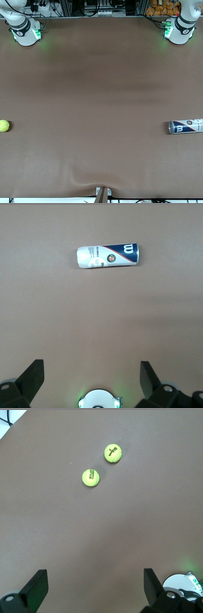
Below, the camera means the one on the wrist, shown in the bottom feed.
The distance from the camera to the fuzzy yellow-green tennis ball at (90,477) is 631 mm.
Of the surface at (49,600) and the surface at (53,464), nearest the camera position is the surface at (53,464).
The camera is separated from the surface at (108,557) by 746 mm.
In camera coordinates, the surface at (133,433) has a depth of 652 mm.
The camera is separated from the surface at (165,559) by 732 mm.
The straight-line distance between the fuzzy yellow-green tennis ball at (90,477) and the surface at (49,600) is 627 mm.
